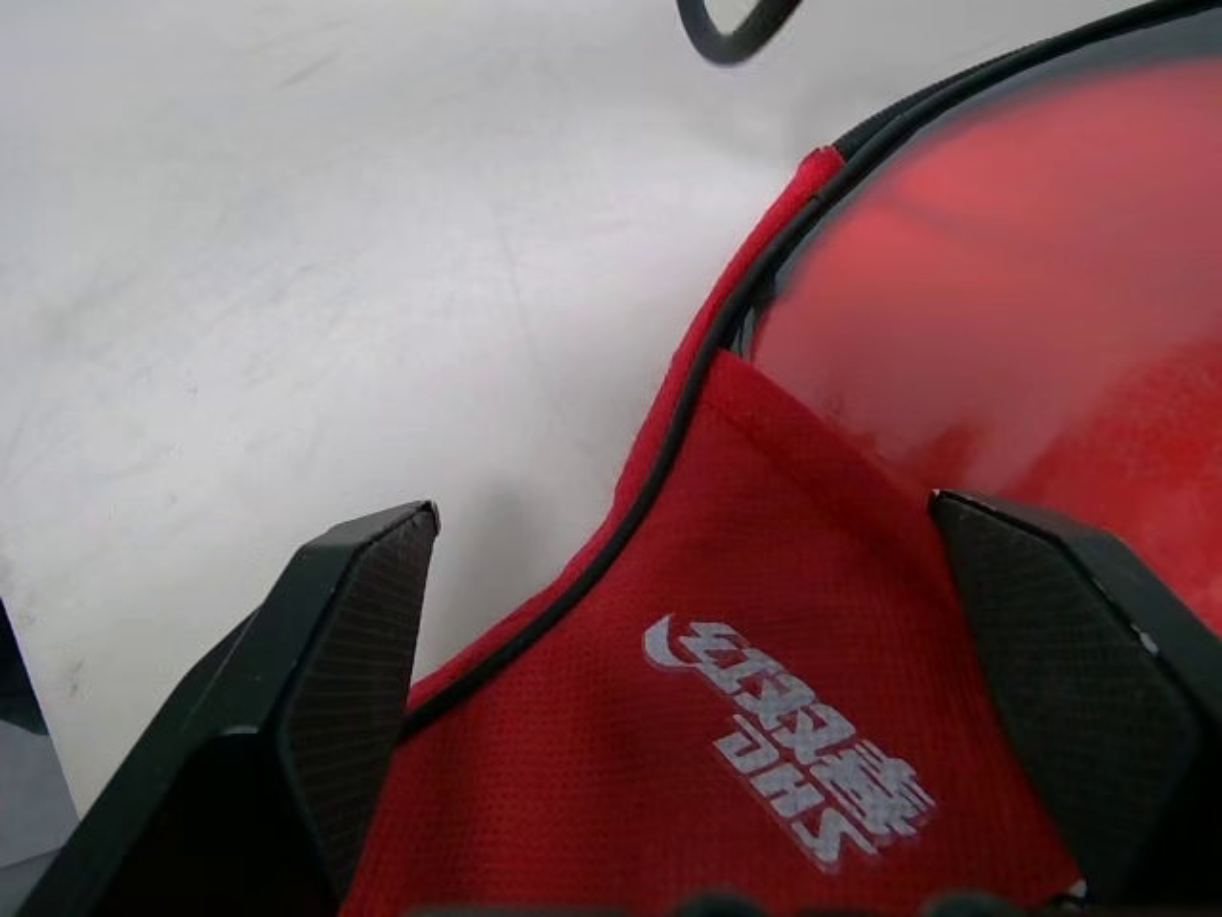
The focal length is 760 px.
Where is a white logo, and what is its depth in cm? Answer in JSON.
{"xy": [825, 778], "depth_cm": 8.9}
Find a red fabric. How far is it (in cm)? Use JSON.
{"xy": [579, 784], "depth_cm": 9.0}
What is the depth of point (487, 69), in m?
0.192
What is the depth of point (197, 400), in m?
0.150
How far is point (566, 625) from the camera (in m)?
0.103
